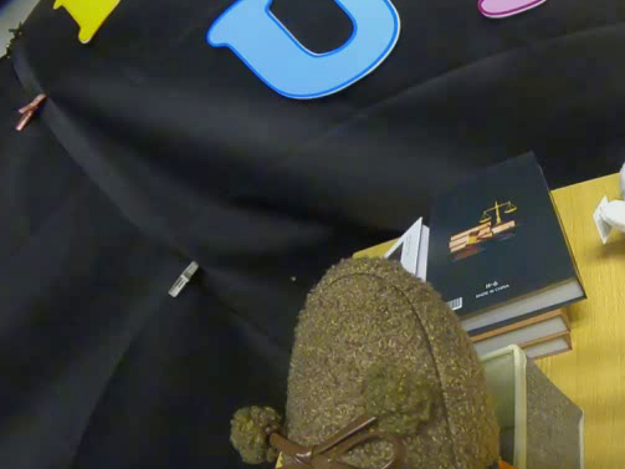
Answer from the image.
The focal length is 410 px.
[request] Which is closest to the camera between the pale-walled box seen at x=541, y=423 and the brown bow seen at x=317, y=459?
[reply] The brown bow.
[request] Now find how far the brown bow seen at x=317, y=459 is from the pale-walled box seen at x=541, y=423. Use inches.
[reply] Roughly 7.8 inches.
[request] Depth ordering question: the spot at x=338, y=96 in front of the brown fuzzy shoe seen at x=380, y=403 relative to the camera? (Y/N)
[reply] N.
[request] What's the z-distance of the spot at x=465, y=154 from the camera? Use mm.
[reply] Roughly 696 millimetres.
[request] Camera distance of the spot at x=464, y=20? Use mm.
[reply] Roughly 534 millimetres.
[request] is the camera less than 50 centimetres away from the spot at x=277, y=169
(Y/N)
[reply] N.
